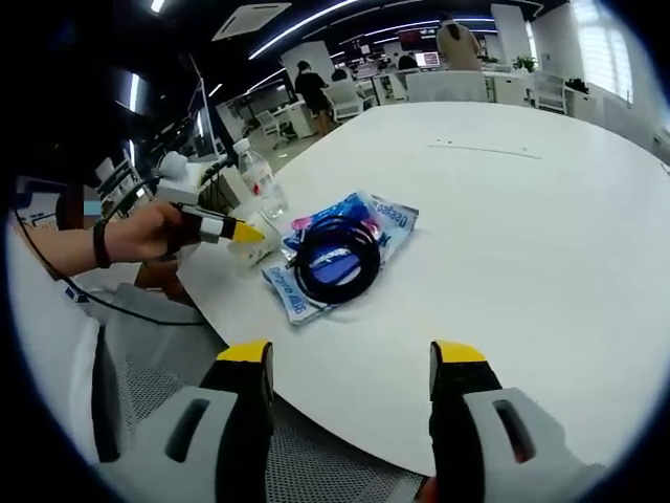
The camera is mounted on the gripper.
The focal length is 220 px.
the spot at x=521, y=332/the spot at x=378, y=72 farther from lens: the spot at x=378, y=72
closer one (the spot at x=284, y=130, the spot at x=177, y=274): the spot at x=177, y=274
3D distance between the spot at x=337, y=184 and the spot at x=521, y=332: 425 mm
the spot at x=232, y=212–the spot at x=284, y=130 distance: 4380 mm
the spot at x=232, y=212 camera range: 571 mm
the spot at x=519, y=333 observed depth: 152 mm
distance camera to the spot at x=337, y=184: 466 mm
the spot at x=378, y=72 to the spot at x=519, y=333 straight line: 3827 mm
